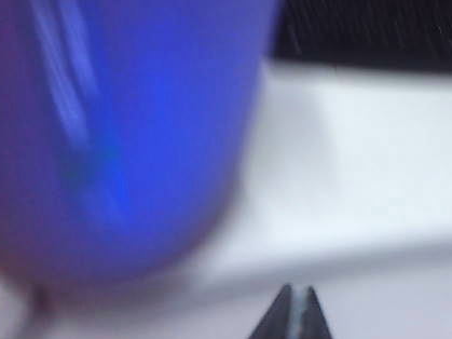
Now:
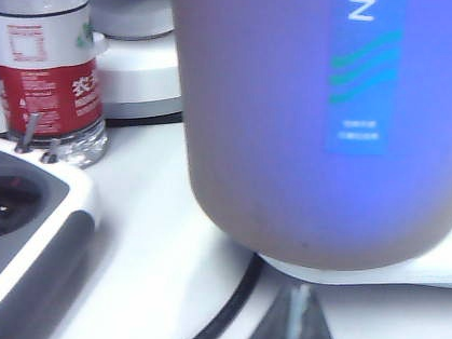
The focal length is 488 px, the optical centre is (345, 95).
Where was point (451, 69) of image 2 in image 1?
[173, 149]
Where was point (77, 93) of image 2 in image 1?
out of view
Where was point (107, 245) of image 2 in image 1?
out of view
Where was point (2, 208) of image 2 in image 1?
out of view
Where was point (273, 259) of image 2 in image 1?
[54, 284]
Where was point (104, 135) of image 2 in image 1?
out of view
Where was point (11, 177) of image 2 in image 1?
out of view
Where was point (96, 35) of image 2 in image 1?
out of view
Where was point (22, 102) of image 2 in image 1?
out of view
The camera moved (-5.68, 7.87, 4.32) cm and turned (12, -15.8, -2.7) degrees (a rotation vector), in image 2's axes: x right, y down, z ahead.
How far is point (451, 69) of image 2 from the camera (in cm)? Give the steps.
Same point in image 1: (173, 149)
Lens distortion: small
Without the rotation = (173, 149) rotated by (-12, 15.8, 2.7) degrees = (306, 246)
Disparity in y = 246 - 69 = 177 px
Pixels from centre = 246 - 95 = 151 px
Depth = (focal length * move down - pixels from centre * move ahead) / disparity = (488 * 7.87 - 151 * 4.32) / 177 = (3840.56 - 652.32) / 177 = 3188.24 / 177 = 18.0 cm
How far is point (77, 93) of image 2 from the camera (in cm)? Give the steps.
Same point in image 1: out of view, so can't triangulate
Estimated depth: about 32.9 cm
